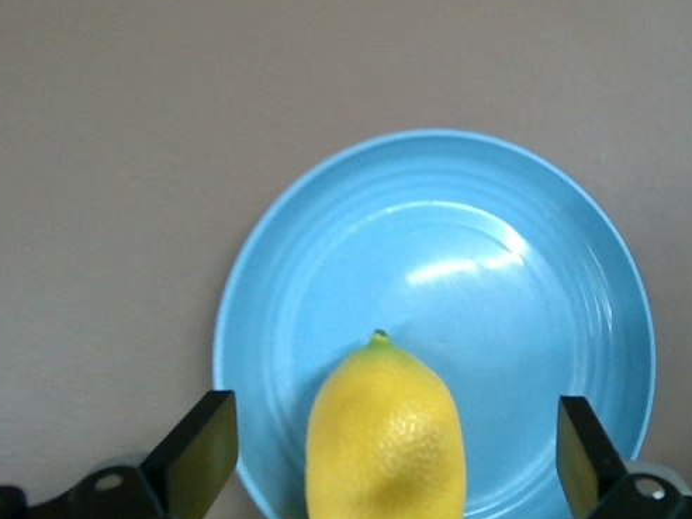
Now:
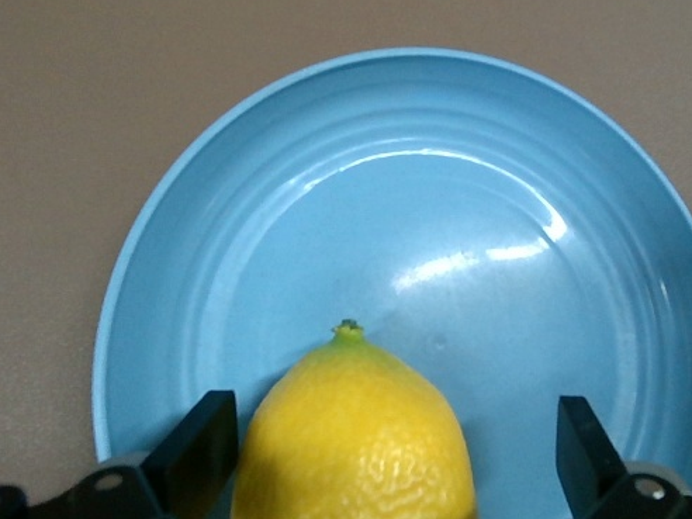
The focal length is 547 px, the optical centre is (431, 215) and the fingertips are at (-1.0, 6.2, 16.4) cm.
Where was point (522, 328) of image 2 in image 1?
[501, 330]
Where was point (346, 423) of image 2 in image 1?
[380, 400]
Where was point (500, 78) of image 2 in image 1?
[487, 149]
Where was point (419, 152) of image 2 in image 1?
[430, 203]
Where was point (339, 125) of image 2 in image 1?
[372, 186]
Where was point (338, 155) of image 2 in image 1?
[371, 206]
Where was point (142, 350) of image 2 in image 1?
[241, 351]
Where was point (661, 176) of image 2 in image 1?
[601, 213]
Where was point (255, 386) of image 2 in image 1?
[314, 372]
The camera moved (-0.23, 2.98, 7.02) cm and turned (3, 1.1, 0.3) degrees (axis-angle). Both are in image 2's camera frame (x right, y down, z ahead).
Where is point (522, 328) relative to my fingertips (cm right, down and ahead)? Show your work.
Same point in image 1: (501, 330)
Lens distortion: small
Corrected for the turn = (501, 330) rotated by (-3, -1.1, -0.3) degrees = (492, 360)
Parallax in y = 360 - 328 = 32 px
Pixels from centre = 360 - 215 = 145 px
Depth = (focal length · move down - pixels from centre · move ahead) / parallax = (547 · 2.98 - 145 · 7.02) / 32 = (1630.06 - 1017.9) / 32 = 612.16 / 32 = 19.1 cm
Right of the camera = (x - centre x) · depth / focal length = (522 - 431) · 19.1 / 547 = 3.2 cm
Down from the camera = (y - centre y) · depth / focal length = (328 - 215) · 19.1 / 547 = 3.9 cm
Offset = (right, down, depth) - fingertips = (3.2, 3.9, 19.1) - (-1.0, 6.2, 16.4) = (4.2, -2.3, 2.7) cm
Is that point where the fingertips would close? no
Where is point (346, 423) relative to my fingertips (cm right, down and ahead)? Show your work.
Same point in image 1: (380, 400)
Lens distortion: small
Corrected for the turn = (380, 400) rotated by (-3, -1.1, -0.3) degrees = (369, 433)
Parallax in x = 369 - 346 = 23 px
Pixels from centre = 369 - 431 = -62 px
Depth = (focal length · move right - pixels from centre · move ahead) / parallax = (547 · (-0.23) - (-62) · 7.02) / 23 = (-125.81 - (-435.24)) / 23 = 309.43 / 23 = 13.5 cm
Right of the camera = (x - centre x) · depth / focal length = (346 - 431) · 13.5 / 547 = -2.1 cm
Down from the camera = (y - centre y) · depth / focal length = (423 - 215) · 13.5 / 547 = 5.1 cm
Offset = (right, down, depth) - fingertips = (-2.1, 5.1, 13.5) - (-1.0, 6.2, 16.4) = (-1.1, -1.1, -2.9) cm
Is that point where the fingertips would close? maybe
